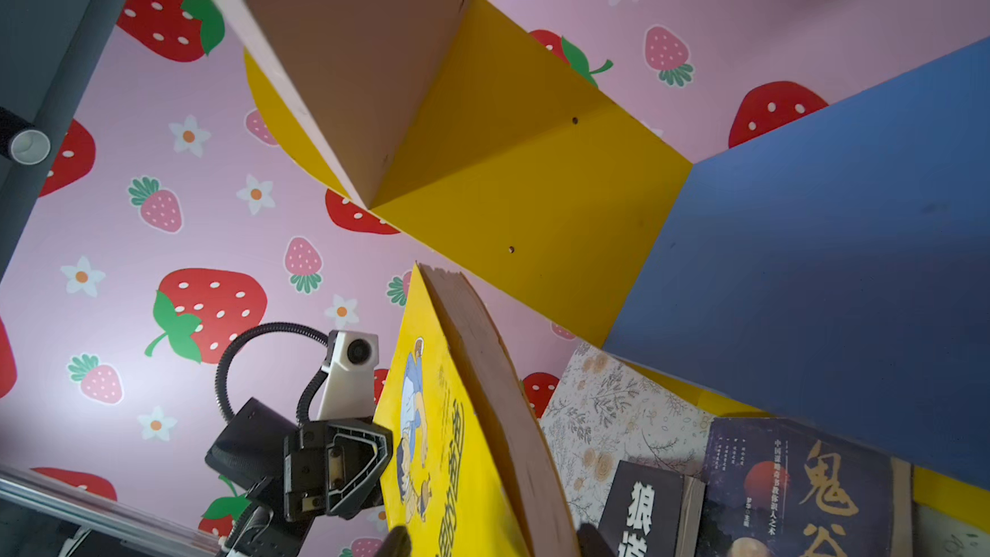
Which direction, right or left, in the camera's frame, would you tell someone to slide the dark portrait book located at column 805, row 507 so it sits level with the gripper side to side?
Left.
Suppose the gripper grabbed at its current spot and missed the dark portrait book; from the camera's view, was the dark portrait book to the right or left of the miss?
Right.
